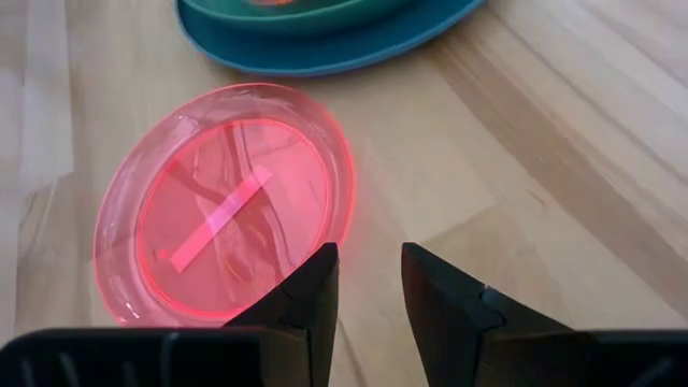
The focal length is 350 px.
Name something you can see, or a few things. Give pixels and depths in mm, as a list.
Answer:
- pink plate (225, 204): 203 mm

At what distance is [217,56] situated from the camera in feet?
0.75

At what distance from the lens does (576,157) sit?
16.5 cm

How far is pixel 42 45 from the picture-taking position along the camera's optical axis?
0.33 meters

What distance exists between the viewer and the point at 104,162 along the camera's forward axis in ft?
0.79

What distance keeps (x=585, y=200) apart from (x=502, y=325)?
0.13 metres

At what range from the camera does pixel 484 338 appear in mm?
59

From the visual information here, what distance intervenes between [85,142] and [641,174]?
34.2 cm

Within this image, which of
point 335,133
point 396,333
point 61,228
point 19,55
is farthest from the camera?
point 19,55

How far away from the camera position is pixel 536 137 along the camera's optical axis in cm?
17.4

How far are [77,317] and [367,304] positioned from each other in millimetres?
167

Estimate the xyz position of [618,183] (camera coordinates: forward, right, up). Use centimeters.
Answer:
(15.6, 12.6, 0.5)

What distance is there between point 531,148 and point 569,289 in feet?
0.23

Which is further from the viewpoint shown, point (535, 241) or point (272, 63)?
point (272, 63)

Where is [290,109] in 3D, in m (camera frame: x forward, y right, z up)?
(0.219, -0.032, 0.054)

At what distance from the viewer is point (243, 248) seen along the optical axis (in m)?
0.19

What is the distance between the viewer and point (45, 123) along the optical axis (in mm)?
277

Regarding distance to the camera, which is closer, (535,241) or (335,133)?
(535,241)
